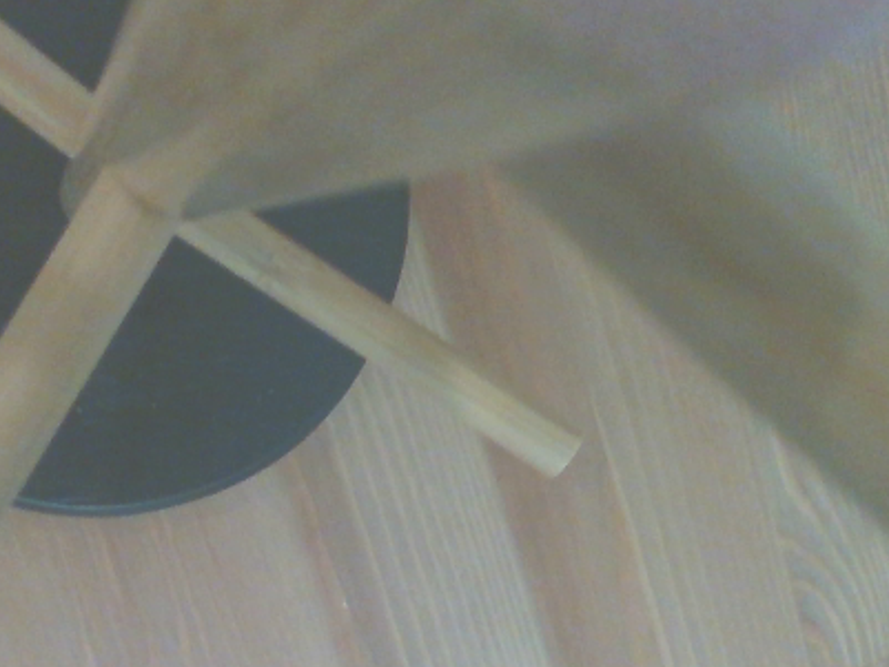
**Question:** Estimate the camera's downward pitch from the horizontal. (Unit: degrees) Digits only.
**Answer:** 72

